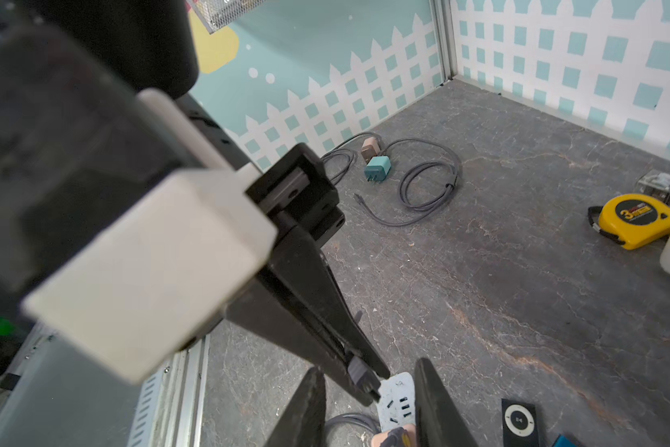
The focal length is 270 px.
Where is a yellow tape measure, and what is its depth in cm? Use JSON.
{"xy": [636, 218], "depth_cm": 29.5}
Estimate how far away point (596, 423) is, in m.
0.23
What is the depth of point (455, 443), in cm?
6.3
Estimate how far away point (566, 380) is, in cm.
25.5
